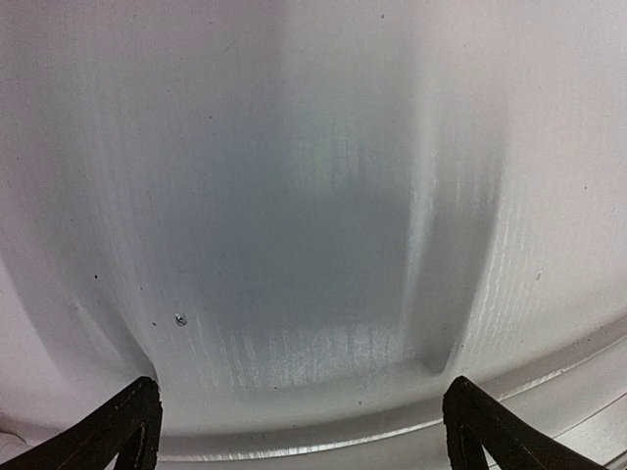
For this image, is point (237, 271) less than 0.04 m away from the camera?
No.
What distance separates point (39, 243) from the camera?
The camera is 7 cm from point (39, 243).
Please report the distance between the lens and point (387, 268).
Somewhere near 8 cm.
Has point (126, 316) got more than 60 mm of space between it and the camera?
Yes.
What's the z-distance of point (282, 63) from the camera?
The camera is 6 cm from point (282, 63).
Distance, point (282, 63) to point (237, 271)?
roughly 5 cm
